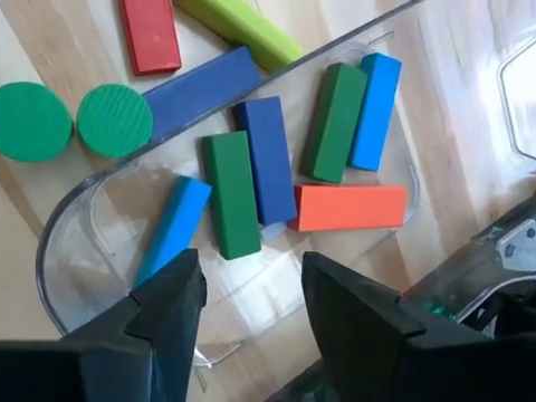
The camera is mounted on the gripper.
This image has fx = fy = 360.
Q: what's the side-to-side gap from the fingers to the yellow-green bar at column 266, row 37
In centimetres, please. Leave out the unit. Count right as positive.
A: +1.3
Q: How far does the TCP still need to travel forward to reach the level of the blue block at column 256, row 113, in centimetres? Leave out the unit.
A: 11.6
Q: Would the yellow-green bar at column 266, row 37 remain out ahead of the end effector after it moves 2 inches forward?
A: yes
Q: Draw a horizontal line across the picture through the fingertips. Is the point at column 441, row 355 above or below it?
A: below
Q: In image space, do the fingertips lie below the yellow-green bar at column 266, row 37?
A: yes
